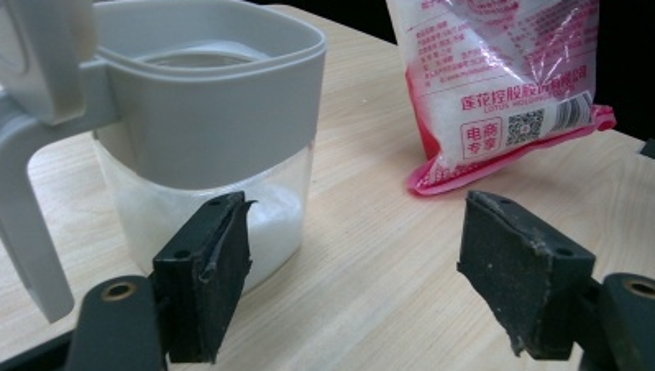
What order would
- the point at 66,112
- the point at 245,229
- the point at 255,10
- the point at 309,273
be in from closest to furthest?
the point at 66,112 < the point at 245,229 < the point at 255,10 < the point at 309,273

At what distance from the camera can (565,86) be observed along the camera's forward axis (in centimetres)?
22.5

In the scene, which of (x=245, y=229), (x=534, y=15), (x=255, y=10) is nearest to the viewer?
(x=245, y=229)

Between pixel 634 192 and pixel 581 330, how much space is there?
28.8 centimetres

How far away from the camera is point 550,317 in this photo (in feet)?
0.226

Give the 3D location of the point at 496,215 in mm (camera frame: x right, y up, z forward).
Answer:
(40, -7, 84)

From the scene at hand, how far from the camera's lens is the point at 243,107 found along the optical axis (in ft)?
0.325

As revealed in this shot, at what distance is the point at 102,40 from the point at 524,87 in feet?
0.734

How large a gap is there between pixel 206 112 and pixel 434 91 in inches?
6.91

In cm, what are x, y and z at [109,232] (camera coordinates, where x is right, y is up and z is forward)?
(-10.9, -2.3, 17.6)

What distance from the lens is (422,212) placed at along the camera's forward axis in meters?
0.221

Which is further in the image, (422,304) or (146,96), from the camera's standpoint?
(422,304)

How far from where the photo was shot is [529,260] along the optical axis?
0.072 meters

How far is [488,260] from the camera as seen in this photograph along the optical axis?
87 mm

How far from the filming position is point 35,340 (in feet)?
0.433

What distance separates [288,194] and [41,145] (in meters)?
0.079

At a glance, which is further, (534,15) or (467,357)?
(534,15)

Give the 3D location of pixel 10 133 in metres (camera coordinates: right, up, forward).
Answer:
(-0.074, 0.012, 0.083)

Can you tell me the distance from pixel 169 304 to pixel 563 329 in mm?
76

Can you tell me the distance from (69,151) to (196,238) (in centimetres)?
20.2

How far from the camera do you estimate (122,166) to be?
11.3 centimetres

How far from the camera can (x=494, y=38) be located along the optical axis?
0.222 meters

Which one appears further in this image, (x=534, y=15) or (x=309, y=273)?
(x=534, y=15)
